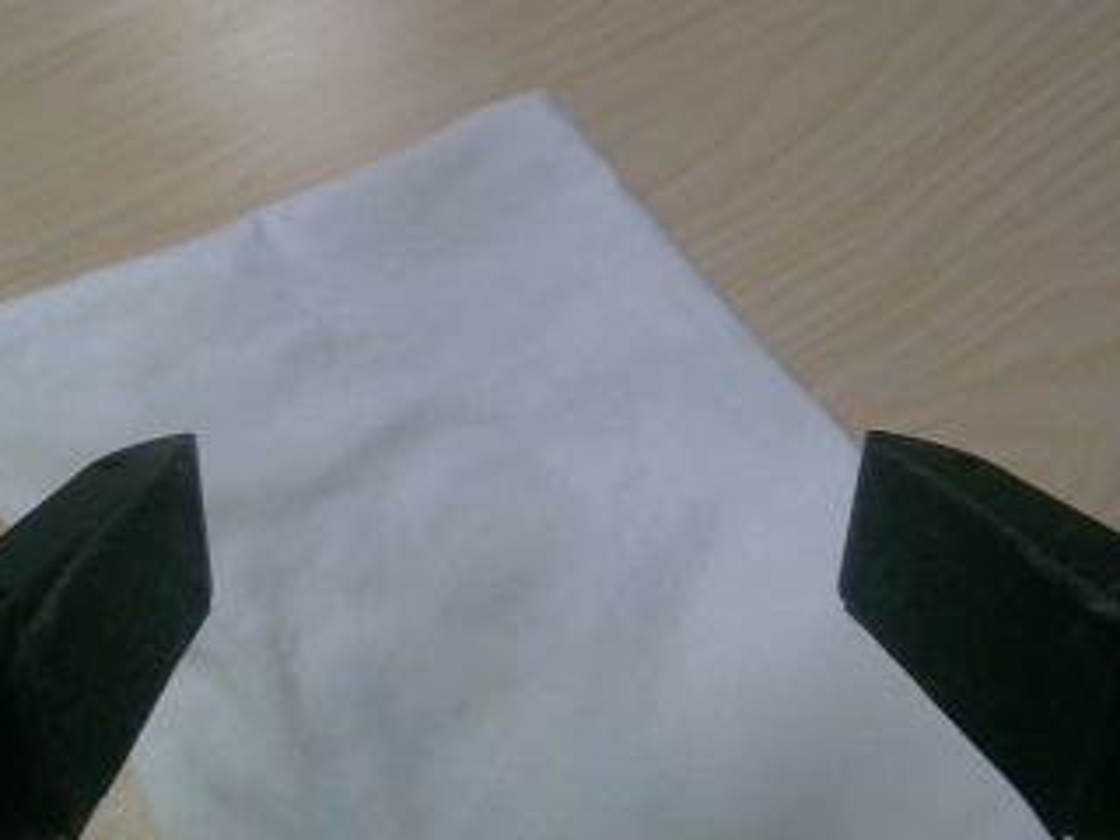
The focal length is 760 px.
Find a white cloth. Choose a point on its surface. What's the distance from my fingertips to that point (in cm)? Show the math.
Where the fingertips would meet: at (513, 471), depth ≈ 11.4 cm
White cloth: at (533, 645), depth ≈ 15.5 cm
Ahead = object depth - fingertip depth = 15.5 - 11.4 = 4.1 cm
Right of the fingertips ≈ 0.8 cm
Down from the fingertips ≈ 3.8 cm
Straight-line distance = sqrt(ahead^2 + right^2 + down^2) = sqrt(4.1^2 + 0.8^2 + 3.8^2) = 5.6 cm
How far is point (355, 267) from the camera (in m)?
0.19
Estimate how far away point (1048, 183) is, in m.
0.22
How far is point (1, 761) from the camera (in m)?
0.06
